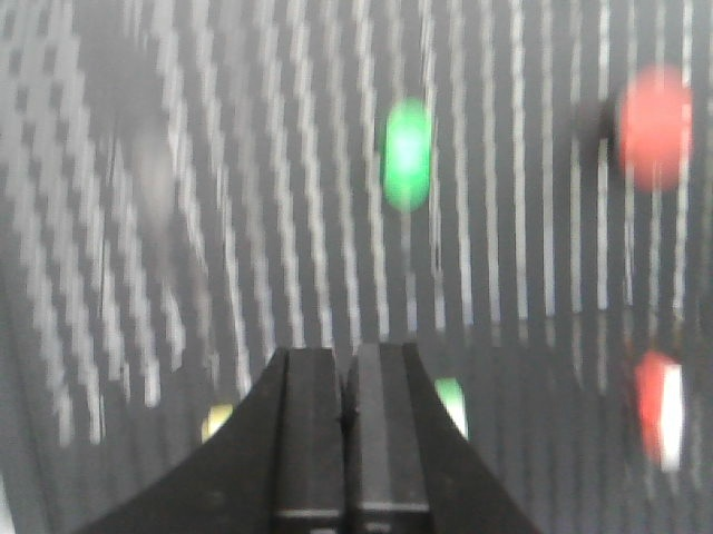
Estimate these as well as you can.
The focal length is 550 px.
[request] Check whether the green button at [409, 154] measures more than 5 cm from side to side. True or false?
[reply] False.
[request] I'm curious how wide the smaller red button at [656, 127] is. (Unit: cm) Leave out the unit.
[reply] 3.4
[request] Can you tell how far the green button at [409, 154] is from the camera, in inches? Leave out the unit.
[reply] 10.5
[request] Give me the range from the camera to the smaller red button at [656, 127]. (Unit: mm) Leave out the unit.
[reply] 274
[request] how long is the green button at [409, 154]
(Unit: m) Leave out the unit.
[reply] 0.059
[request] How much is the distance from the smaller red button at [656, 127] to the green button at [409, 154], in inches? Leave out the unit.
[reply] 4.9
